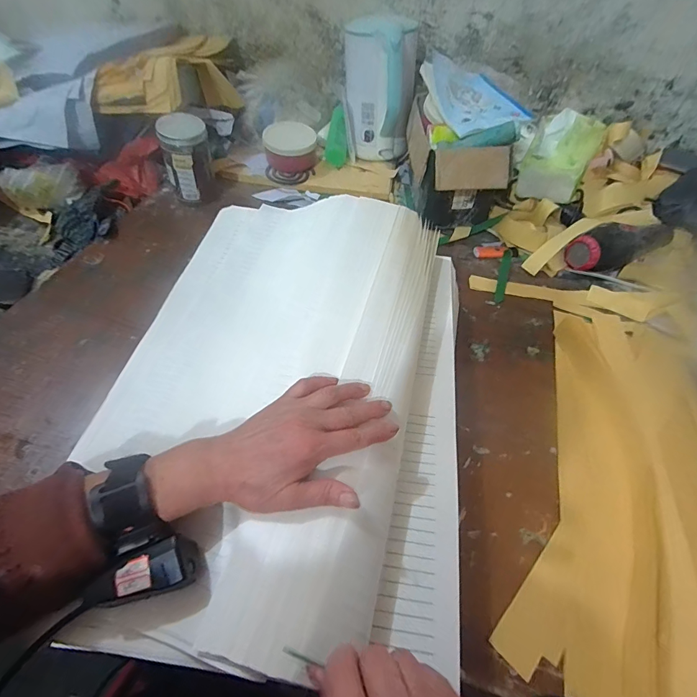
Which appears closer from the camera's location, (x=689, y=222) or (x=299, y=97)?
(x=689, y=222)

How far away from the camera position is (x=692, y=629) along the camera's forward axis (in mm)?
365

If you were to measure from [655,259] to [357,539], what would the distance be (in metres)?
0.850

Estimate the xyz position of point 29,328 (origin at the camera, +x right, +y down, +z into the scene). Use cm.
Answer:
(-45.6, -2.8, 53.8)

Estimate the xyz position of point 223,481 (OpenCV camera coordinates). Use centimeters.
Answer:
(-9.3, 9.9, 28.2)

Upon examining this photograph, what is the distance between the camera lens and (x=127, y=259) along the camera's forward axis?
64.8 cm

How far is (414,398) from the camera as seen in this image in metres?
0.425

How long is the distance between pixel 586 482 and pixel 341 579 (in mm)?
350

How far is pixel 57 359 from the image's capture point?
0.517 meters

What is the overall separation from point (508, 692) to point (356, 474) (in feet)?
0.806

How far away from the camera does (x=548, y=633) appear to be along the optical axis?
0.368 meters

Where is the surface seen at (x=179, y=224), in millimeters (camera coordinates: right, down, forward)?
(-320, -235, 713)

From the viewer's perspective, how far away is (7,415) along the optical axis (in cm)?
45.6

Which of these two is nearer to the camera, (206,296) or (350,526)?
(350,526)

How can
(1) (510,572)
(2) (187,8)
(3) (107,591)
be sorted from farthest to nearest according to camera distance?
1. (2) (187,8)
2. (1) (510,572)
3. (3) (107,591)

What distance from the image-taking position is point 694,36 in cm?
71.3

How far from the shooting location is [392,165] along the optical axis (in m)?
0.891

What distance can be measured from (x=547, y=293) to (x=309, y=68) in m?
0.791

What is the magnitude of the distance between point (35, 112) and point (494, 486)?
979 mm

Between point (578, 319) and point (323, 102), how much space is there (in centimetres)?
81.0

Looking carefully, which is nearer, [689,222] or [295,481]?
[295,481]

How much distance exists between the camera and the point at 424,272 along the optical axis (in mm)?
491

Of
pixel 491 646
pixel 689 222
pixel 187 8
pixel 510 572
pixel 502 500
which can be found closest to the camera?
pixel 491 646
